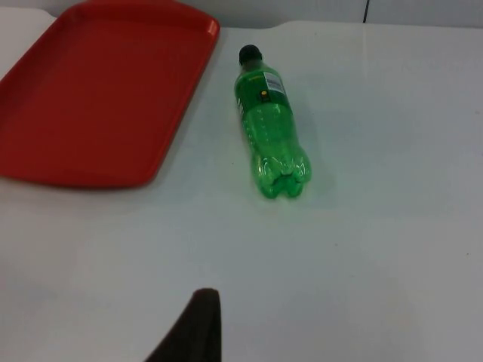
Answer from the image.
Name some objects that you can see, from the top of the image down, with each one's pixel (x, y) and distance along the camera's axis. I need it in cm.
1. red tray: [102, 97], 60.8 cm
2. green plastic bottle: [279, 164], 46.5 cm

